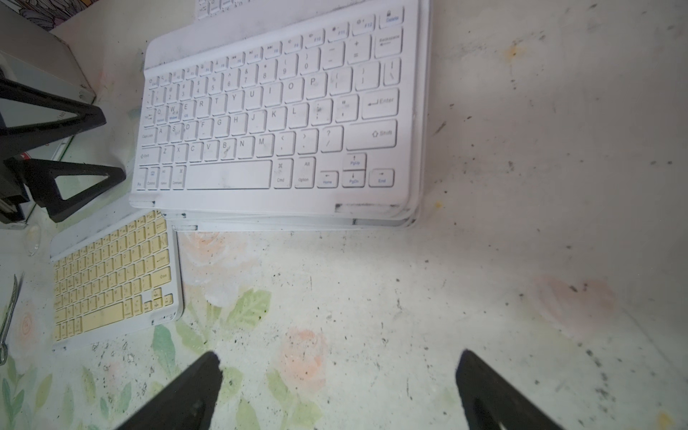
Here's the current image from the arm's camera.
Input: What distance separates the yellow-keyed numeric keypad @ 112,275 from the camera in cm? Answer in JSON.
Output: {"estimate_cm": 29.3}
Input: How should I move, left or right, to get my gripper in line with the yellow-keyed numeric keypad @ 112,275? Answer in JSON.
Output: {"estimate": "left"}
